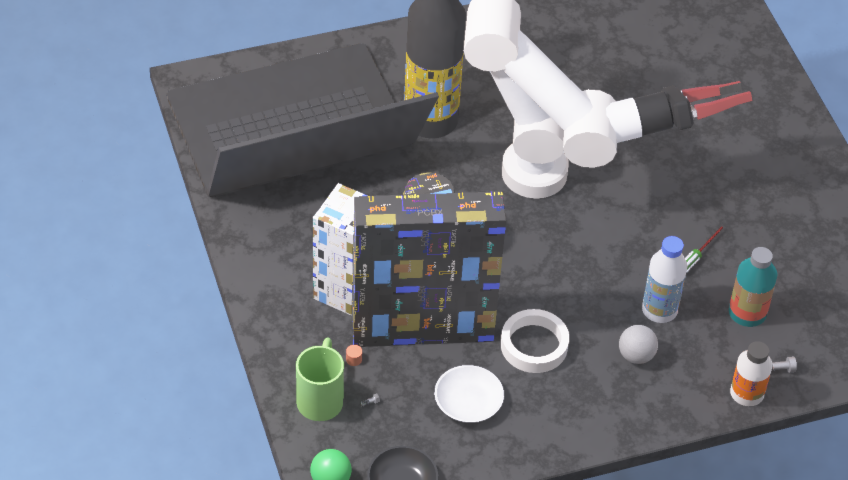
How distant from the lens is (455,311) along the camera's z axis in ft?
10.188

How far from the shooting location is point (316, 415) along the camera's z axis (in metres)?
3.059

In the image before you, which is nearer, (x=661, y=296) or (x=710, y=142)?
(x=661, y=296)

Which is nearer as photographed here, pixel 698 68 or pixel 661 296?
pixel 661 296

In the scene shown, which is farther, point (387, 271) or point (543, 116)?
point (543, 116)

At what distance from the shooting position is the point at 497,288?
307.1 centimetres

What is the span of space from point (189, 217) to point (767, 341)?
1.366 m

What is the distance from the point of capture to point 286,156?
324.6 cm

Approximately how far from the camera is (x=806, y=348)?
10.448 ft

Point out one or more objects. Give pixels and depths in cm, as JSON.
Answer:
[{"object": "bottle", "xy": [665, 282], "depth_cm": 313.0}, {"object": "cylinder", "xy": [354, 355], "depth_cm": 312.0}]

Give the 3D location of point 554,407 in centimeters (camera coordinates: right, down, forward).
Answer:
(18.8, 24.1, 310.0)

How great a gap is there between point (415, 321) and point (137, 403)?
919 mm

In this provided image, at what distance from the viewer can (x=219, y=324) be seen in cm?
398.5

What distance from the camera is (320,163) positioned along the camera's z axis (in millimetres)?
3341

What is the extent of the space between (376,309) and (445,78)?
0.429 m

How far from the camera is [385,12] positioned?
4515 mm

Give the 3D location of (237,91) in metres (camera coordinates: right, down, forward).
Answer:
(-0.298, -0.238, 3.452)

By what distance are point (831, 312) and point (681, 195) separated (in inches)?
12.03
